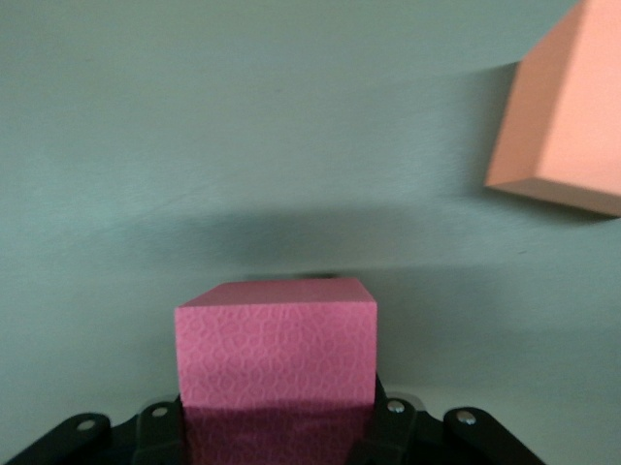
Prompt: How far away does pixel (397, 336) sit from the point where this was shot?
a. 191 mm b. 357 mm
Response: a

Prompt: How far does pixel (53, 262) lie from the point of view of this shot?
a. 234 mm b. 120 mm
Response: a

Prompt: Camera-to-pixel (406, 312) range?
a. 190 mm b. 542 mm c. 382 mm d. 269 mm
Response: a

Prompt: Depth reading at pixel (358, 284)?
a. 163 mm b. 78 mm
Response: a

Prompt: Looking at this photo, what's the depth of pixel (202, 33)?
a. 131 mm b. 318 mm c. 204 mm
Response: c

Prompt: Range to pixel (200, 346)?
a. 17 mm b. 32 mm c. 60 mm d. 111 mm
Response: d

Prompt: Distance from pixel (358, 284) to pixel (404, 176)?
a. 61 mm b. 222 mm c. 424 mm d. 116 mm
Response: a

